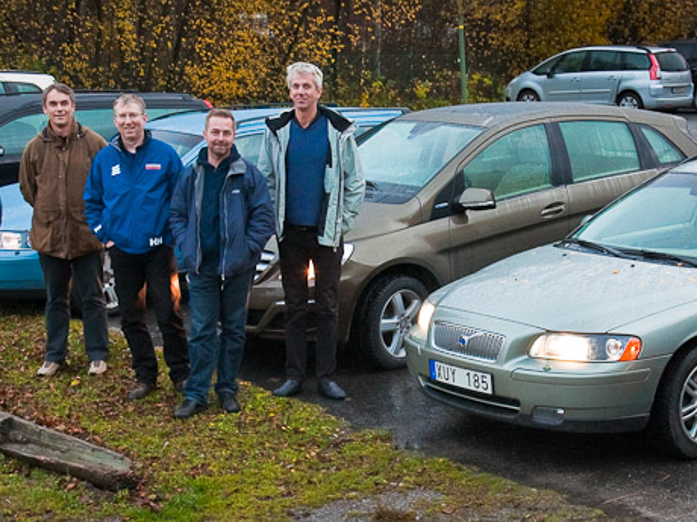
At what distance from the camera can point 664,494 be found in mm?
6583

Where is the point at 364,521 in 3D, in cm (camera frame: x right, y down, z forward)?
(7, 118, 622)

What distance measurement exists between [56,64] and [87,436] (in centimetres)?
2085

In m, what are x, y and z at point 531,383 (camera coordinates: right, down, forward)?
(0.92, 0.62, 6.89)

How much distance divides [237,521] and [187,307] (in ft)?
16.7

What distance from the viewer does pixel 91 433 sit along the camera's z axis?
755 cm

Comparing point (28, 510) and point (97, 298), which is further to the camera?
point (97, 298)

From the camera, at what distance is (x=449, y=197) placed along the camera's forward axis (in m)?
9.43

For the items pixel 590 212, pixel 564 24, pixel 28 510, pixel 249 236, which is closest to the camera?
pixel 28 510

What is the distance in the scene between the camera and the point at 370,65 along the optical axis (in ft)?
106

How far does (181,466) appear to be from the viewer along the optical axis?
6986 mm

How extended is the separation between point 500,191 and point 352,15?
21.9 m

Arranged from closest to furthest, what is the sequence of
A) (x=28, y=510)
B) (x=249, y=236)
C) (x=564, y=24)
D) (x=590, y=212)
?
1. (x=28, y=510)
2. (x=249, y=236)
3. (x=590, y=212)
4. (x=564, y=24)

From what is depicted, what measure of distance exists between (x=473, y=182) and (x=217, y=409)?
8.59 ft

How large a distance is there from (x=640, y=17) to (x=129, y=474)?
116ft

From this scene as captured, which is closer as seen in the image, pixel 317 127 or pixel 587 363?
pixel 587 363

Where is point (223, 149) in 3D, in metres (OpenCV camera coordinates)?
(-0.69, -0.62, 7.72)

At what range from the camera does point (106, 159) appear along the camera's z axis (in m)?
7.97

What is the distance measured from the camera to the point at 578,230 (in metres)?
8.44

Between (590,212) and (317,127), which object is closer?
(317,127)

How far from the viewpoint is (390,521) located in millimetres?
6175

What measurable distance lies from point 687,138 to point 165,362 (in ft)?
15.2

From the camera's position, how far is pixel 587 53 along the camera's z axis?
101 feet
